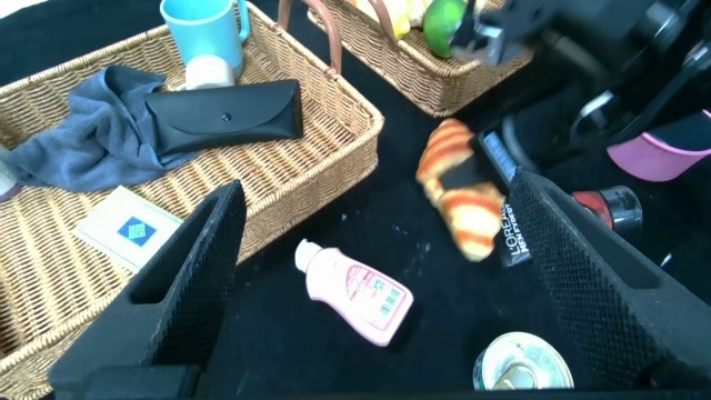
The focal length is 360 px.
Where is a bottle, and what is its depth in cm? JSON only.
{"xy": [371, 300], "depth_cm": 30.1}
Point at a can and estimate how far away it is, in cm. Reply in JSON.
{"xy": [519, 365], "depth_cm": 27.1}
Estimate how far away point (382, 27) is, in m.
0.414
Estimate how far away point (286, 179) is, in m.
0.396
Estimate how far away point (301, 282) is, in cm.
34.1
